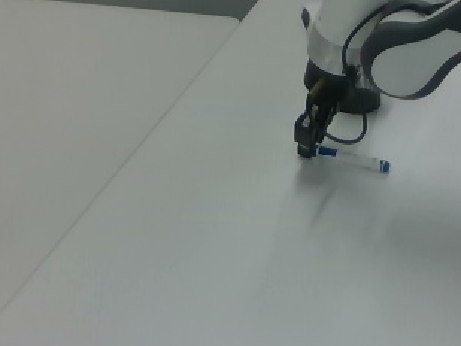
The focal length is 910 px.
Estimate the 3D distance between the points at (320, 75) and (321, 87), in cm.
1.8
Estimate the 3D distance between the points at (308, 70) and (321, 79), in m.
0.029
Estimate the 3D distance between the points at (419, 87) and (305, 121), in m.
0.226
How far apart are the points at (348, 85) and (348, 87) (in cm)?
0.3
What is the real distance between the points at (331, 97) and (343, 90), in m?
0.019
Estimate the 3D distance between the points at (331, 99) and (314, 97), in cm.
2.5
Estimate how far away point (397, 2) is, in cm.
109.2
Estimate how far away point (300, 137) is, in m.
1.299
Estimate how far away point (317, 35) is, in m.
1.179
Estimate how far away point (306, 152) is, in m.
1.334
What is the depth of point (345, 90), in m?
1.232
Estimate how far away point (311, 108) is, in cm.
126.2
